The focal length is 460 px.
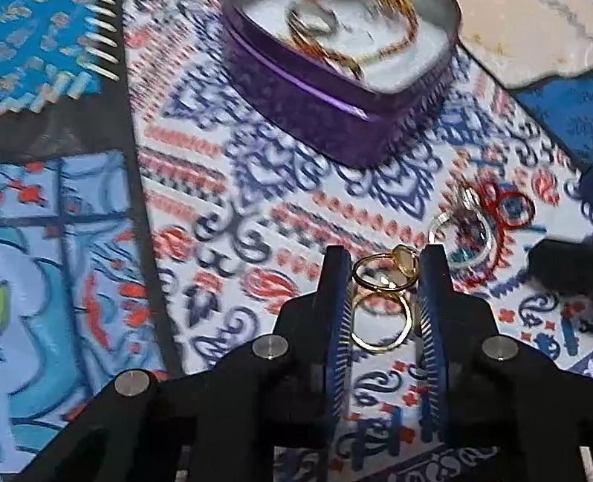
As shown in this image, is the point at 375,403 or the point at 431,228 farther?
the point at 431,228

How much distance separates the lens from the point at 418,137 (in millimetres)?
166

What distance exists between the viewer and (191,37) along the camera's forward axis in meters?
0.18

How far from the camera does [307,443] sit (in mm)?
76

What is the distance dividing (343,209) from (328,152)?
0.86 inches

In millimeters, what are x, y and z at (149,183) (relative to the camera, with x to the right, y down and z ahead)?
(-55, -19, 162)

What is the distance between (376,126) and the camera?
14.0 cm

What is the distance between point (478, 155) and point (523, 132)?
0.03 metres

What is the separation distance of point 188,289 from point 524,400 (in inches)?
4.14

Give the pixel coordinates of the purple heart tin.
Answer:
(342,68)

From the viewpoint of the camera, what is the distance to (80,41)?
0.18m

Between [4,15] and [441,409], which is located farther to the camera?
[4,15]

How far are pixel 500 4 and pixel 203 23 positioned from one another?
182mm

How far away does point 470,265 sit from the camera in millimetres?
139

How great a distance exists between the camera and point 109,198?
6.21 inches

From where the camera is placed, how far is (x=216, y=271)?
0.465ft

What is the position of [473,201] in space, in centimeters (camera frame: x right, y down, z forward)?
(6.1, -1.3, 15.0)

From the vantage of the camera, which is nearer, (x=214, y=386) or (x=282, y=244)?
(x=214, y=386)
